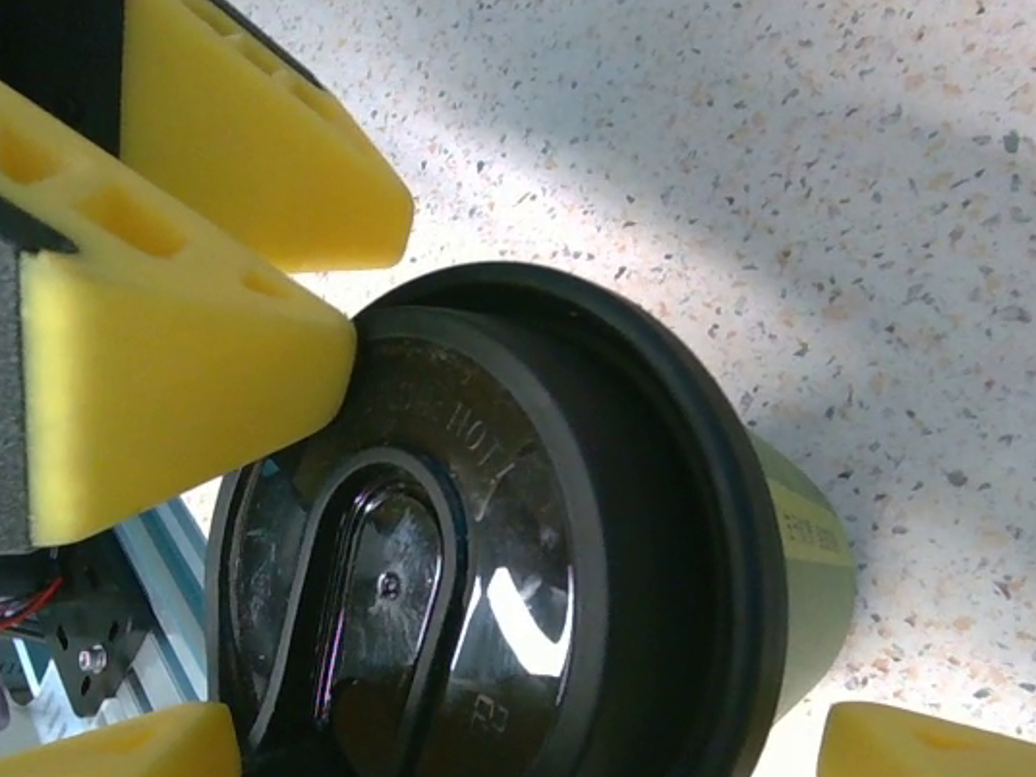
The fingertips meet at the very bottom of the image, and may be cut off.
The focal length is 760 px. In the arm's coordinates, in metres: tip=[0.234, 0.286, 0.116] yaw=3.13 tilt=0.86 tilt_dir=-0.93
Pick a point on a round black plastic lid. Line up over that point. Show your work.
Round black plastic lid: pixel (474, 588)
Spot straight below the gripper: (528, 741)
Error right in the image ≈ 0.003 m
Error up in the image ≈ 0.019 m
Image right, in the arm's axes = (cos(yaw), sin(yaw)) = (cos(3.13), sin(3.13)) = (-1.000, 0.012)
Image up, in the arm's axes = (-sin(yaw), cos(yaw)) = (-0.012, -1.000)
Move = error right × image right + error up × image up = 0.003 × (-1.000, 0.012) + 0.019 × (-0.012, -1.000) = (-0.003, -0.019) m
New position = tip + move = (0.234, 0.286) + (-0.003, -0.019) = (0.231, 0.267) m
Length of the move = √((-0.003)² + (-0.019)²) = 0.019 m
Lined up to begin with (within 0.02 m)? 0.019 < 0.02, so yes
